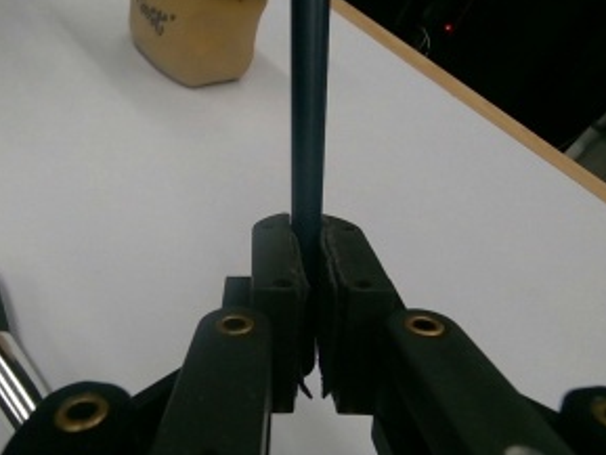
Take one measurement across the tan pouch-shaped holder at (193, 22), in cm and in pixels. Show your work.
Physical size ≈ 7.6 cm
Edges: (133, 35), (254, 35)
Size in pixels = 254 - 133 = 121 px
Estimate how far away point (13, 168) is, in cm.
19.9
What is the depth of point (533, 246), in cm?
27.9
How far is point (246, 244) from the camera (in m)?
0.21
